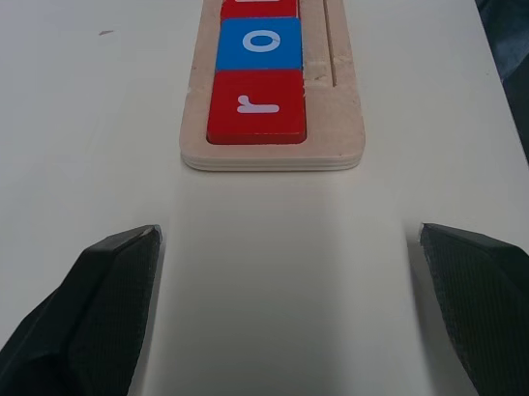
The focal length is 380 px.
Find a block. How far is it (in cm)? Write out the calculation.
Position in the image: (256, 104)
Endpoints: (210, 107), (304, 107)
Apparent size = 304 - 210 = 94 px
True size ~ 3.1 cm
Distance from the camera = focal length * true size / apparent size = 380 * 3.1 / 94 = 12.5 cm
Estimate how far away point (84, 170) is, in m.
0.128
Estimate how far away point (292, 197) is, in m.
0.118
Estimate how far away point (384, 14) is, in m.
0.164
